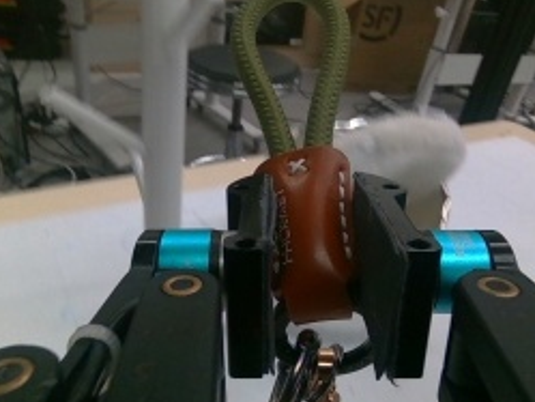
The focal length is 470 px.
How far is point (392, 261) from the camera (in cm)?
8.5
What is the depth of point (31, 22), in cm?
231.9
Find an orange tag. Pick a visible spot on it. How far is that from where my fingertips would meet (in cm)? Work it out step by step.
Where the fingertips would meet: at (310, 241), depth: about 11.4 cm
Orange tag: at (310, 170), depth: about 11.4 cm
Forward = object depth - fingertip depth = 11.4 - 11.4 = 0.0 cm
Right of the fingertips: about 0.0 cm
Down from the fingertips: about -1.7 cm
Straight-line distance = sqrt(forward^2 + right^2 + down^2) = sqrt(0.0^2 + 0.0^2 + (-1.7)^2) = 1.7 cm
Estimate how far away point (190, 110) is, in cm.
220.0
